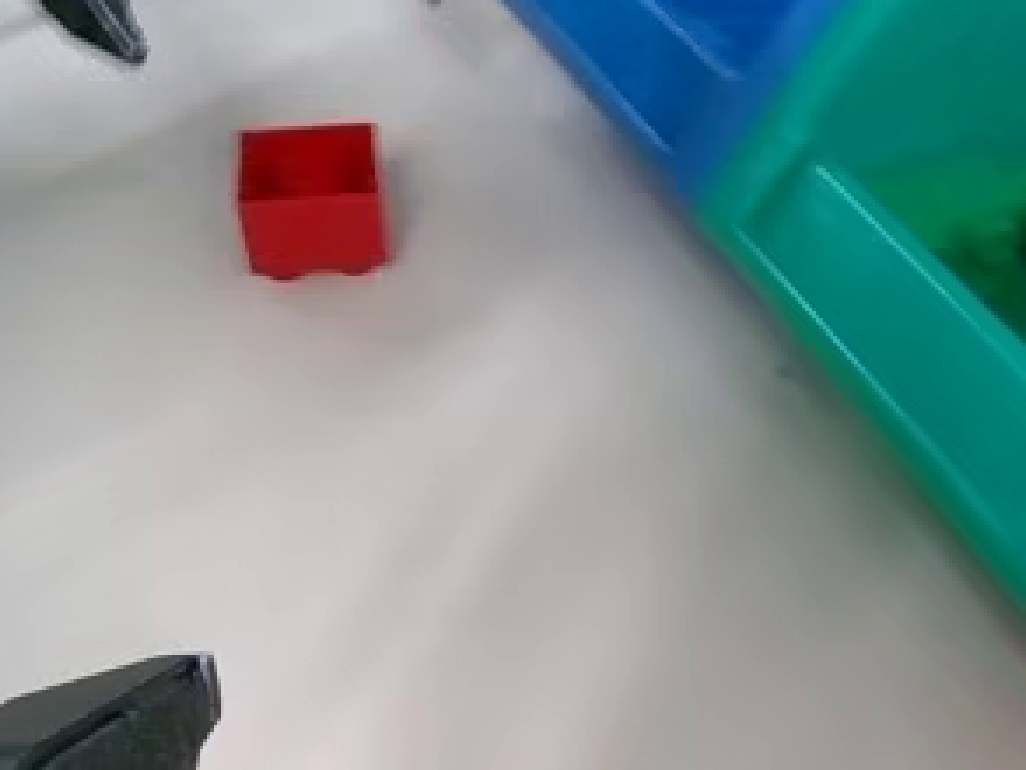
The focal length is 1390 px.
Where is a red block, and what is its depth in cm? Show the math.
Position in the image: (309, 183)
Edge pixels: (306, 126), (316, 270)
Size in pixels = sqrt((316 - 306)**2 + (270 - 126)**2) = 144 px
Actual size ~ 3.2 cm
Depth = focal length * actual size / size in pixels = 1390 * 3.2 / 144 = 30.9 cm
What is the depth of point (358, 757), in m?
0.236
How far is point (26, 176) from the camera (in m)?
0.355
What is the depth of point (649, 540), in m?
0.267
